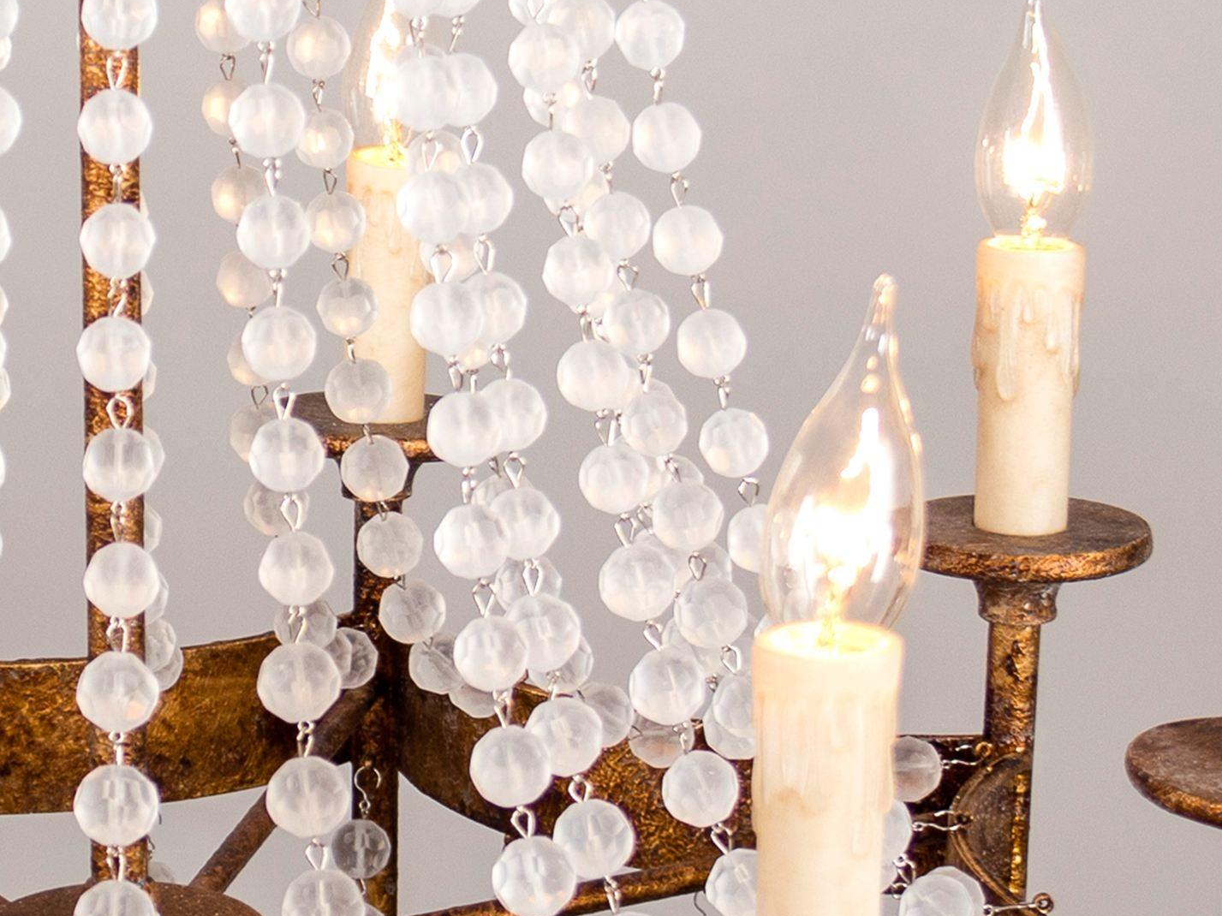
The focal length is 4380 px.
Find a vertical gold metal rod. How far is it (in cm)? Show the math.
Position in the image: (1014, 697)
Edges: (1014, 584), (1017, 895)
Size in pixels = √((1017 - 1014)² + (895 - 584)²) = 311 px
Actual size ≈ 9.0 cm
Depth = focal length · actual size / size in pixels = 4380 · 9.0 / 311 = 126.8 cm
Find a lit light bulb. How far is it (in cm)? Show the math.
Position in the image: (849, 493)
Edges: (822, 633), (887, 277)
Size in pixels = √((887 - 822)² + (633 - 277)²) = 362 px
Actual size ≈ 7.8 cm
Depth = focal length · actual size / size in pixels = 4380 · 7.8 / 362 = 94.4 cm
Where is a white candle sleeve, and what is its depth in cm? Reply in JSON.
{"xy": [820, 829], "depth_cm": 92.7}
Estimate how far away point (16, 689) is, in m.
1.258
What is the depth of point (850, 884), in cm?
93.1
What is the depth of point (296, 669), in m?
1.123
